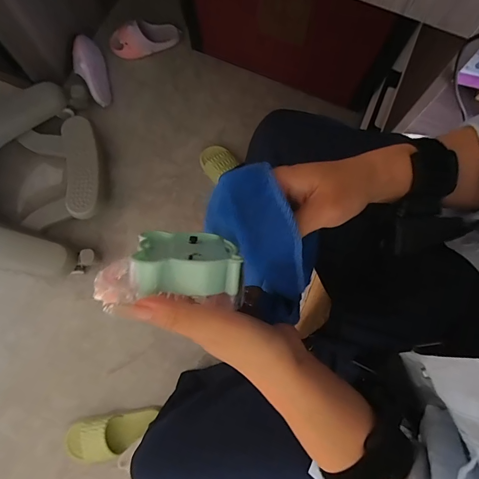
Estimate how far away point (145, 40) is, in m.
1.065
